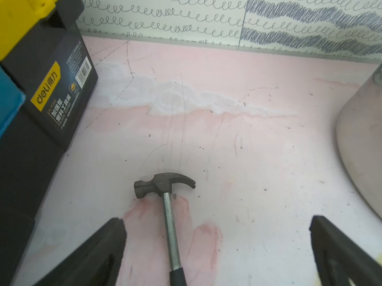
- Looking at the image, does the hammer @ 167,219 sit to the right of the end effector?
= no
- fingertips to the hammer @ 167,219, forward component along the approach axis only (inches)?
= 2.8
